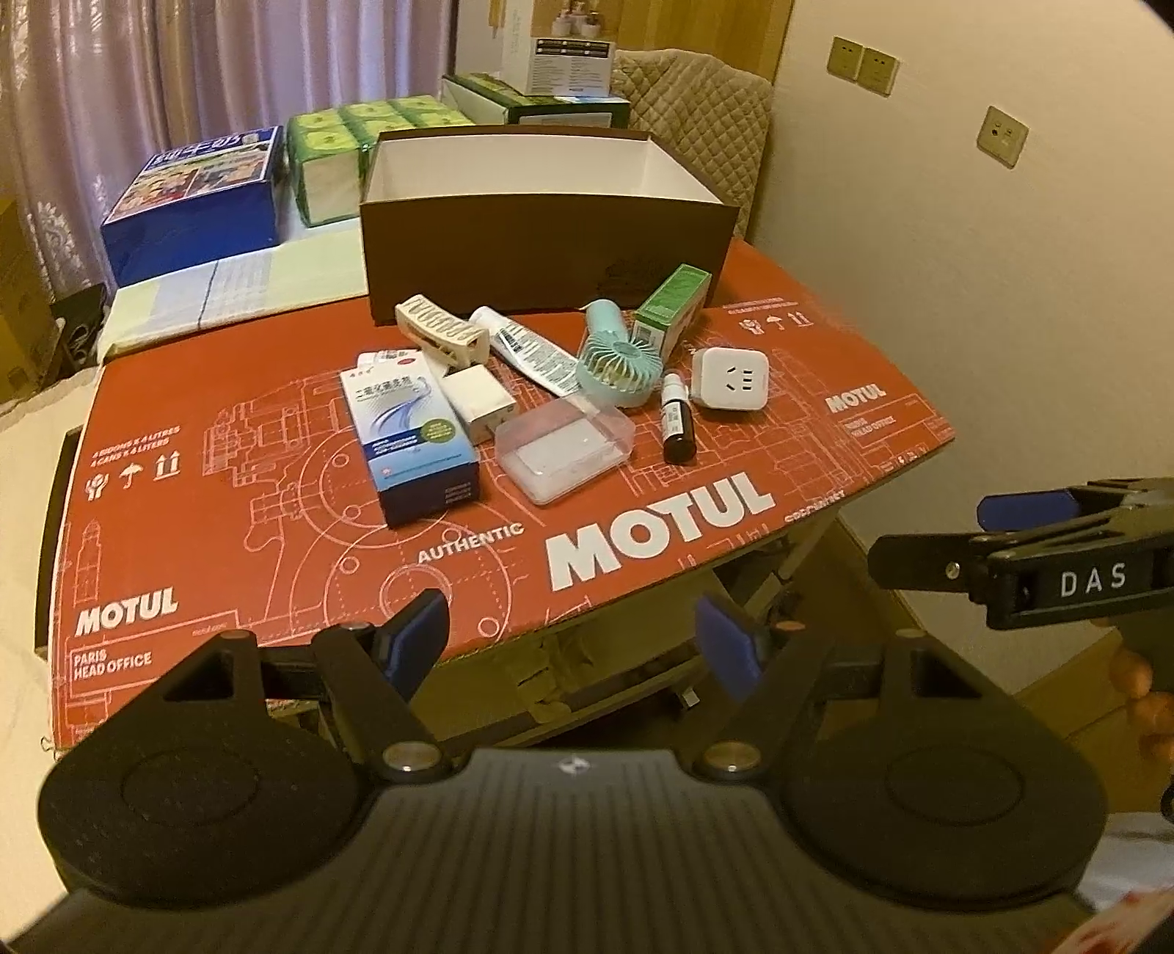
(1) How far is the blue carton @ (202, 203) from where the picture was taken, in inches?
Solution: 17.8
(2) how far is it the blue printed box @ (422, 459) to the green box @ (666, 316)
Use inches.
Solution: 8.9
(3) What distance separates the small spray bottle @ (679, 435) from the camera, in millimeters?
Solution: 379
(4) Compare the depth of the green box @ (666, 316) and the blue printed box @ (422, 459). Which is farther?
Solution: green box
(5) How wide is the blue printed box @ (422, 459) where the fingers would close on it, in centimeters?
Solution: 6.4
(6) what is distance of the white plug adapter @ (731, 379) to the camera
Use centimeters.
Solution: 41.4
